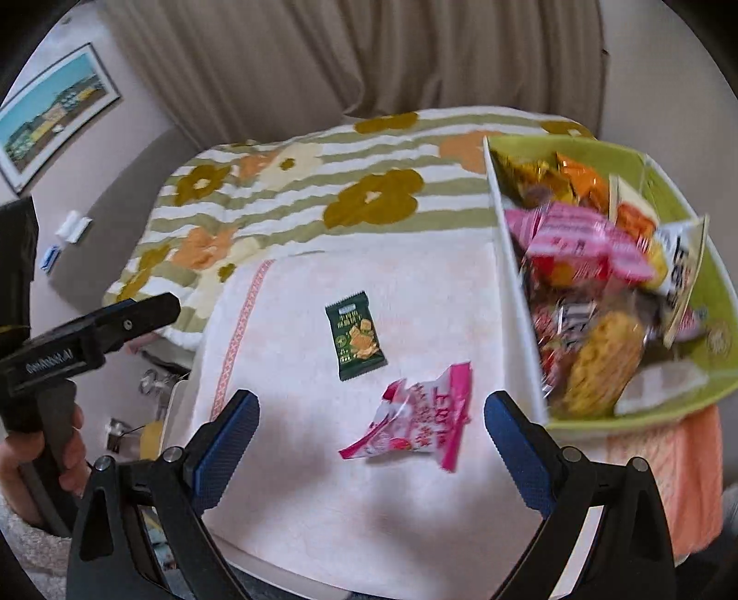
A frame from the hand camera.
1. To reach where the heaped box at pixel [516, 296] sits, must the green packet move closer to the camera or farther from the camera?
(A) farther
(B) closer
(B)
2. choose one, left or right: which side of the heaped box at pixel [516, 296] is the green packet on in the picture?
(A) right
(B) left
(B)
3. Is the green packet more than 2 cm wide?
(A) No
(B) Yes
(B)
